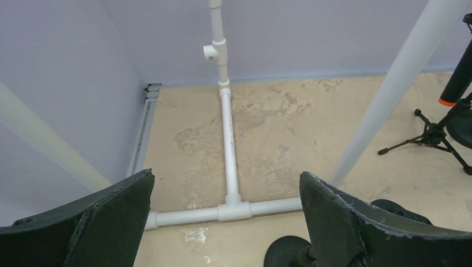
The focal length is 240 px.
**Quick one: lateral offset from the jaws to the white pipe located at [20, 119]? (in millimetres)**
206 mm to the left

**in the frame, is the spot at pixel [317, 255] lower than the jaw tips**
yes

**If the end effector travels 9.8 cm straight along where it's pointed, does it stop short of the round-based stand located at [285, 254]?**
no

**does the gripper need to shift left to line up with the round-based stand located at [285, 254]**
no

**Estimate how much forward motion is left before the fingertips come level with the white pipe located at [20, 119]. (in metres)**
0.085 m

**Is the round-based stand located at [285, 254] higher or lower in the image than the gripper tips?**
lower

